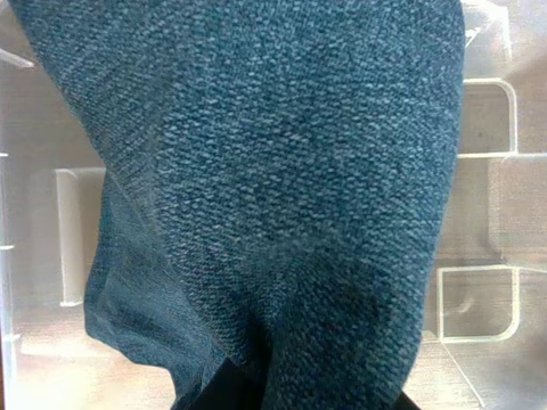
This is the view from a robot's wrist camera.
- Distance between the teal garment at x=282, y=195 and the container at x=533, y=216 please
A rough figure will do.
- Approx. 35 centimeters.
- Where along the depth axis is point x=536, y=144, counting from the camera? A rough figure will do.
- Approx. 33 centimeters.
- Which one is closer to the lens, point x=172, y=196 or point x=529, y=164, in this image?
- Point x=172, y=196.
